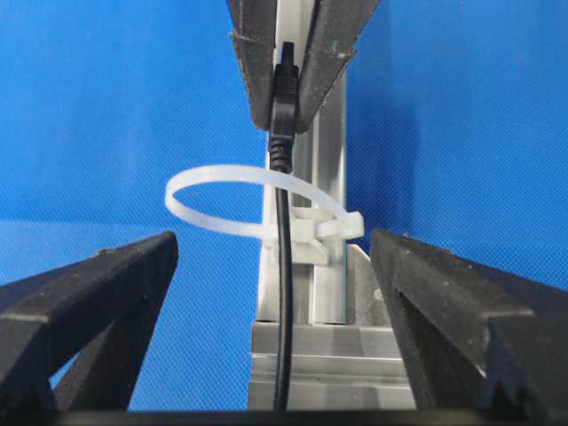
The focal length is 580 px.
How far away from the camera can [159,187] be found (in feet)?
0.798

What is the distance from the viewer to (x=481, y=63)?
26.0 centimetres

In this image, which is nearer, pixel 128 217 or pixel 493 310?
pixel 493 310

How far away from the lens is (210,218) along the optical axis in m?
0.187

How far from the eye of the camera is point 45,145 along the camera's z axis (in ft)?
0.836

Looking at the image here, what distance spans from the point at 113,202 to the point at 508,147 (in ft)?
0.549

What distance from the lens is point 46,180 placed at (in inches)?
9.74

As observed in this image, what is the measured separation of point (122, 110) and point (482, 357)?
0.213m

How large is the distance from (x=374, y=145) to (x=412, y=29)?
0.214 ft

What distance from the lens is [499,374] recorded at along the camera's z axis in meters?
0.080

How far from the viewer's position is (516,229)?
0.227 metres

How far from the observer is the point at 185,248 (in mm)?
231

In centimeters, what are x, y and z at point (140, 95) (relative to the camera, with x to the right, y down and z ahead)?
(-6.4, -5.7, 26.3)

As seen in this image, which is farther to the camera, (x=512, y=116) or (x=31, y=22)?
(x=31, y=22)

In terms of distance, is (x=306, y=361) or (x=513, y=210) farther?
(x=513, y=210)

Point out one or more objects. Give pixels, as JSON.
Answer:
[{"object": "wire", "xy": [281, 311]}]

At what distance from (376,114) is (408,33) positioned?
1.89 inches

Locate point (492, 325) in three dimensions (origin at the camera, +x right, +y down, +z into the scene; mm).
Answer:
(31, 15, 84)
